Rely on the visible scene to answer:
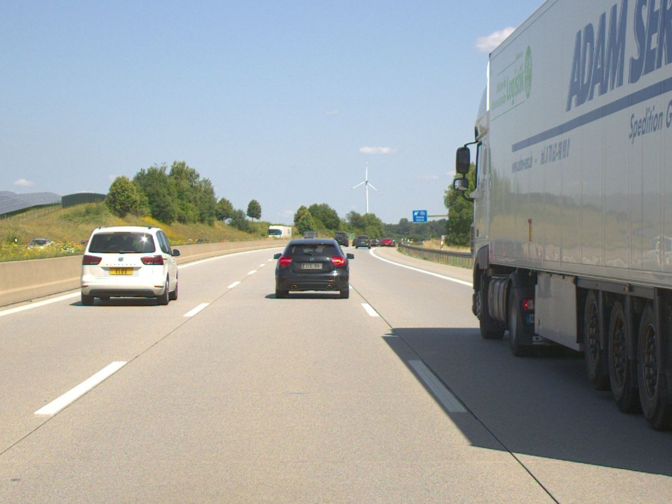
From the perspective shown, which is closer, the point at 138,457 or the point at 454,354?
the point at 138,457

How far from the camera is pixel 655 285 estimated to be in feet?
42.8

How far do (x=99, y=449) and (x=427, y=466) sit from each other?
7.85ft

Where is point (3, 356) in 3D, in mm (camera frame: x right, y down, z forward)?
(-4068, 1270, 20979)

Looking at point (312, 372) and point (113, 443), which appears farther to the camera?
point (312, 372)

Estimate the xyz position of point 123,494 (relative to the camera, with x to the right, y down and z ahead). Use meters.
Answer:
(-1.24, 1.41, 10.02)

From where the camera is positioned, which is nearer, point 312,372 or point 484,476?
point 484,476

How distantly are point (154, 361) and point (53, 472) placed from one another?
910 cm

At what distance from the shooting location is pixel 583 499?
9903 millimetres

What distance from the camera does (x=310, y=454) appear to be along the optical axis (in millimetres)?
11874

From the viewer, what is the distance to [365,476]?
10.8 meters

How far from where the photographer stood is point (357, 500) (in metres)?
9.79

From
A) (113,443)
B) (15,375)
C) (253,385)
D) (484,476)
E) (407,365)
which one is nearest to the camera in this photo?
(484,476)

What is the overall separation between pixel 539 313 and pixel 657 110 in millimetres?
7788

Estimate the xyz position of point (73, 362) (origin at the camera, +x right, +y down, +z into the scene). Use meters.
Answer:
(-3.05, 1.28, 19.97)

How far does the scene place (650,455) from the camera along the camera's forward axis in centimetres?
1183

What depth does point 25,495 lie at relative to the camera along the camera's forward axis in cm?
990

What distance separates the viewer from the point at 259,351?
21966 mm

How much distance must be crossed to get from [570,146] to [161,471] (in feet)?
25.6

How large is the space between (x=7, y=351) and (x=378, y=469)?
1136 cm

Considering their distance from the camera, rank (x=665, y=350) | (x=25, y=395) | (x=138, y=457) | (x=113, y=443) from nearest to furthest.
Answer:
(x=138, y=457) < (x=113, y=443) < (x=665, y=350) < (x=25, y=395)

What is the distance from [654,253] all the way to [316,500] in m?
4.39

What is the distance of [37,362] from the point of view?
20.0 metres
